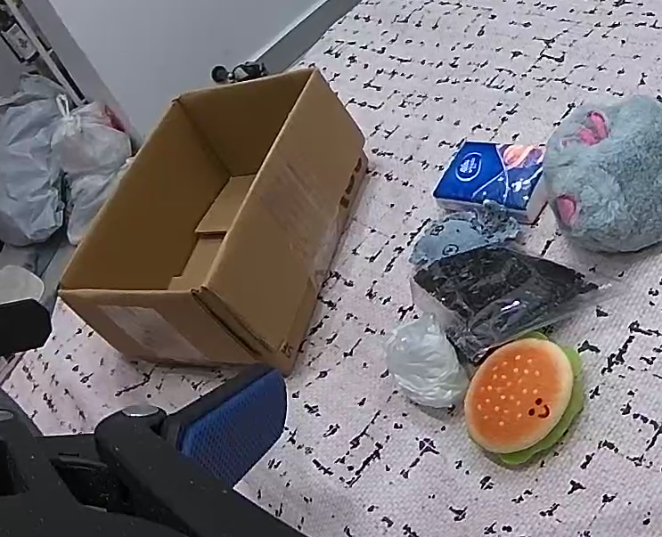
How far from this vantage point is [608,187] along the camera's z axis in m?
0.30

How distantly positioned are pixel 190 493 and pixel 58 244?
1.72 meters

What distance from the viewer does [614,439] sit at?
282 millimetres

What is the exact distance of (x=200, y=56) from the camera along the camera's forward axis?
1573mm

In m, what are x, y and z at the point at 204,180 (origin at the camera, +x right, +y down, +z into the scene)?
(-0.111, -0.073, 0.567)

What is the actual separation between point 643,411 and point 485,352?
8.2cm

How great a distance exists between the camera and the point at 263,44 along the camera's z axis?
1.67 meters

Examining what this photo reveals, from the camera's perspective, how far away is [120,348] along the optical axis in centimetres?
47.4

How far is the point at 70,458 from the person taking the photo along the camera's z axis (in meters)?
0.09

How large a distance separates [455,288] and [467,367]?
0.133 feet

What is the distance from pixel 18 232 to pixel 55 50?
0.47 m

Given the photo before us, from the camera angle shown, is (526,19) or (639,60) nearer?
(639,60)

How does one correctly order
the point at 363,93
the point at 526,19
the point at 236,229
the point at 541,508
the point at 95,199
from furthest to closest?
the point at 95,199
the point at 363,93
the point at 526,19
the point at 236,229
the point at 541,508

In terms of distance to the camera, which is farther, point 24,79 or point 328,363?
point 24,79

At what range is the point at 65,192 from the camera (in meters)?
1.60

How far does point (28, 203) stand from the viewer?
156.6 cm

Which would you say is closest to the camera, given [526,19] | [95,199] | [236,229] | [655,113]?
[655,113]

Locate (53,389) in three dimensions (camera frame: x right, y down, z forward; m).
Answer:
(-0.234, 0.101, 0.513)

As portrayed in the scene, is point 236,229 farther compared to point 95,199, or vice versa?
point 95,199

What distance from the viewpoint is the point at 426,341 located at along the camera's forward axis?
1.066 ft

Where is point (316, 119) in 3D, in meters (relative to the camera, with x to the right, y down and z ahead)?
(-0.011, -0.101, 0.450)

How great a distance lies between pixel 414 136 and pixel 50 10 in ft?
3.87

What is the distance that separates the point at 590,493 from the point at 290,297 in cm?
21.8
